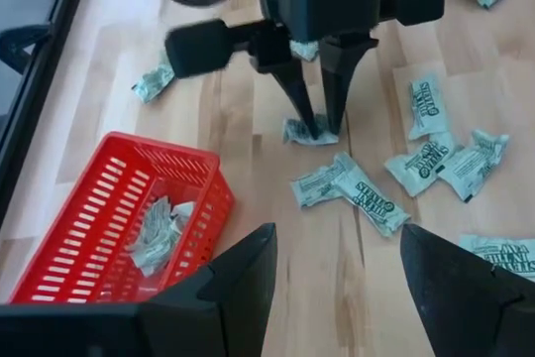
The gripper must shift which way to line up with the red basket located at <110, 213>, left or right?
left
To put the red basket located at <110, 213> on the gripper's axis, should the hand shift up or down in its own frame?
down
